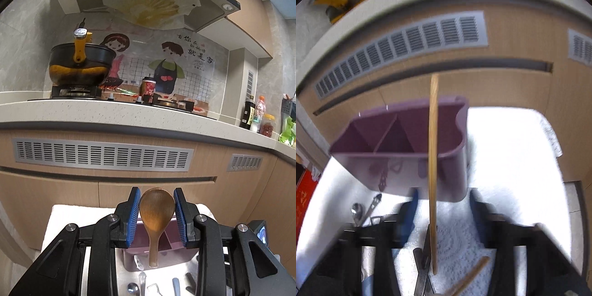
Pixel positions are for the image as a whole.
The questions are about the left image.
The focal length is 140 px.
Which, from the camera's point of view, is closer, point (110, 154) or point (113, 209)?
point (110, 154)

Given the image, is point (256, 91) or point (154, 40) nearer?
point (154, 40)

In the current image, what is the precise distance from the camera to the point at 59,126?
31.8 cm

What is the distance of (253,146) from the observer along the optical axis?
51.2 cm

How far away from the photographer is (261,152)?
0.548 m

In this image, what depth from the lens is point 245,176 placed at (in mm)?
566

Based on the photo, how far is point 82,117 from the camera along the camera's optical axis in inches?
12.03

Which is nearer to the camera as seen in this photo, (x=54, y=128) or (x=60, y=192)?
(x=54, y=128)

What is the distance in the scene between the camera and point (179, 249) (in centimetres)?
21.7

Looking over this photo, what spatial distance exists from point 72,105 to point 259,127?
108.4 cm

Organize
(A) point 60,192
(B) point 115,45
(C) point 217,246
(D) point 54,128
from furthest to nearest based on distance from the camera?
(B) point 115,45 → (A) point 60,192 → (D) point 54,128 → (C) point 217,246

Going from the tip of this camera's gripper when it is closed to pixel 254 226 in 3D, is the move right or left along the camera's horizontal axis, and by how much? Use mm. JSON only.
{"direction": "right", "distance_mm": 158}

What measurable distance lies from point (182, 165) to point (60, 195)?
1.382ft

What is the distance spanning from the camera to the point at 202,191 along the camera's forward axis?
0.513 m

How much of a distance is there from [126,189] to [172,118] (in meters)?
0.259

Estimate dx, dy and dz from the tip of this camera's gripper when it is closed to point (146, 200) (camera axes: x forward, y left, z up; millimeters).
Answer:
(-13, 9, -5)

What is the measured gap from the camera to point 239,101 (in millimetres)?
853

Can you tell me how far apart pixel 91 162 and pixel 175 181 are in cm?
28.5

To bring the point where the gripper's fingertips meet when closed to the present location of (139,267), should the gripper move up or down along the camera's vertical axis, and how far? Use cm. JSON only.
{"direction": "down", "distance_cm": 22.0}

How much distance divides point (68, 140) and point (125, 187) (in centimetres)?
22.6

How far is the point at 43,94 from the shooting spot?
2.323 ft

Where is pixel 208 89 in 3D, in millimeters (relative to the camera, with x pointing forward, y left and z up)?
(968, -473, 469)

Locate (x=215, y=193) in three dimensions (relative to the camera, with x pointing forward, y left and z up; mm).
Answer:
(541, -298, -202)

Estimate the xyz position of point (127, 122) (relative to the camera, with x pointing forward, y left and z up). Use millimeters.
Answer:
(337, 51, 63)

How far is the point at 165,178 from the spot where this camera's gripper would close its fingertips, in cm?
32.4

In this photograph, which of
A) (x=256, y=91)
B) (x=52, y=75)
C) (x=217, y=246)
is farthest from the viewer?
(x=256, y=91)

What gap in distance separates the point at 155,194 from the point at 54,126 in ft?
1.120
